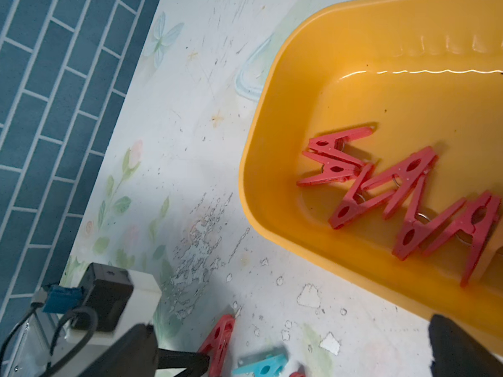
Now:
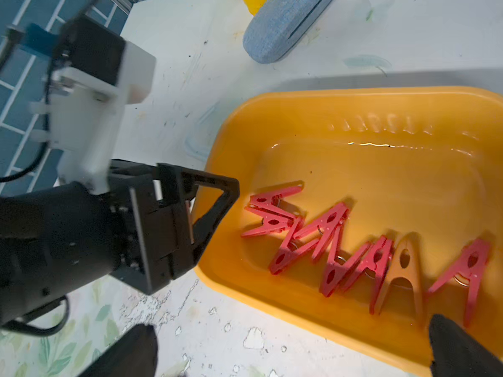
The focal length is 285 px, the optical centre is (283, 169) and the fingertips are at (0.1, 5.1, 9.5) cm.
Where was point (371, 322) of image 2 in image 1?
[462, 298]
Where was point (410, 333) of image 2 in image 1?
out of view
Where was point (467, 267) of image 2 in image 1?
out of view
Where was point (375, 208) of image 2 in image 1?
[478, 156]
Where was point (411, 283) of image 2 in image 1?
out of view
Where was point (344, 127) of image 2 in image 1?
[434, 48]
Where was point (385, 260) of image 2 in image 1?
[489, 222]
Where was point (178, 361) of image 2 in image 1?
[228, 306]
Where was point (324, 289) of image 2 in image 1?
[398, 251]
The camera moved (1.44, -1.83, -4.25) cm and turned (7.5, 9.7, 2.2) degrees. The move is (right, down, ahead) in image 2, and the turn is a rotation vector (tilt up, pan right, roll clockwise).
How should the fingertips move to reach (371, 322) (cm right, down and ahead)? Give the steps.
In image 1: (462, 298)
Lens distortion: small
Corrected for the turn = (462, 298) rotated by (-7.5, -9.7, -2.2) degrees = (415, 326)
Disparity in x = 415 - 371 = 44 px
Pixels from centre = 415 - 283 = 132 px
Depth = (focal length × move right - pixels from centre × move ahead) / disparity = (285 × 1.44 - 132 × (-4.25)) / 44 = (410.4 - (-561)) / 44 = 971.4 / 44 = 22.1 cm
Right of the camera ≈ 6.8 cm
Down from the camera ≈ 11.1 cm
From the fingertips = (right, down, depth) - fingertips = (6.8, 11.1, 22.1) - (0.1, 5.1, 9.5) = (6.7, 6.0, 12.6) cm
Would the fingertips close on that exact spot? no
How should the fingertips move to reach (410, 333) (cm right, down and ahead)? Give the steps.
In image 1: out of view, so can't triangulate
Depth ≈ 20.3 cm
Right of the camera ≈ 9.0 cm
Down from the camera ≈ 10.9 cm
From the fingertips = (right, down, depth) - fingertips = (9.0, 10.9, 20.3) - (0.1, 5.1, 9.5) = (8.9, 5.8, 10.8) cm
Would the fingertips close on that exact spot? no
